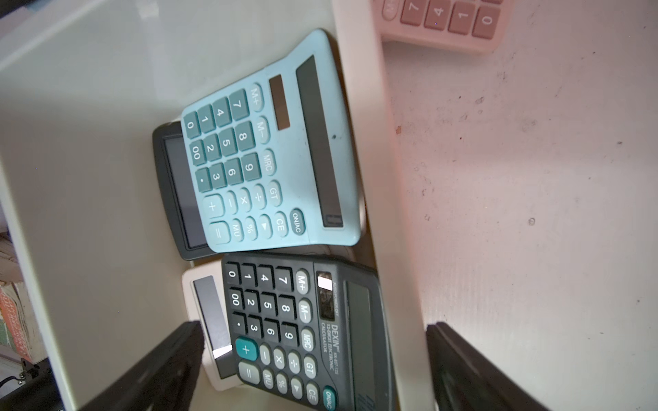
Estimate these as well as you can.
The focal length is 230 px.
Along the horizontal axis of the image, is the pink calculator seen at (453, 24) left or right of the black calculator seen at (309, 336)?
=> Right.
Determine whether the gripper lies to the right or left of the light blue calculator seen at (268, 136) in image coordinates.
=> Right.
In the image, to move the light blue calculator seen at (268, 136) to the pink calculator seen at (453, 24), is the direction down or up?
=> Up.
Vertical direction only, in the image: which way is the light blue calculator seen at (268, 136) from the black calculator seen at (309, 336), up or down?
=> Up.
